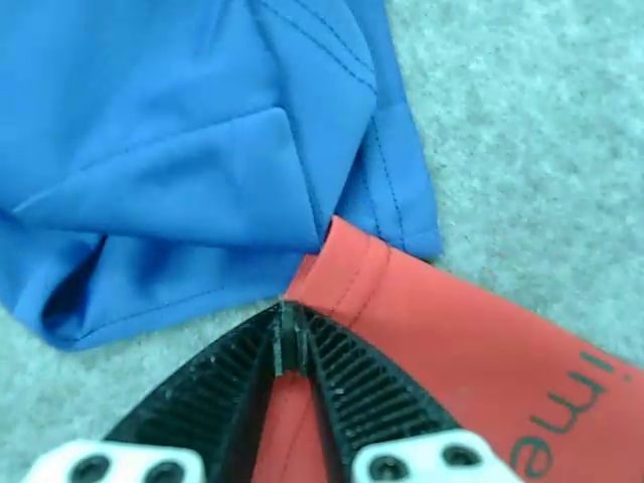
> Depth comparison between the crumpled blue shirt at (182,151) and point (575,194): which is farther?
point (575,194)
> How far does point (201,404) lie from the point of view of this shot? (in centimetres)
~8.9 centimetres
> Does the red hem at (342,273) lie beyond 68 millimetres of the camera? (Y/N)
Y
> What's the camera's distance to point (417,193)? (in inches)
~5.3 inches
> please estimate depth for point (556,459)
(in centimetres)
~11.9 centimetres
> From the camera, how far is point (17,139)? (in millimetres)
~102 millimetres
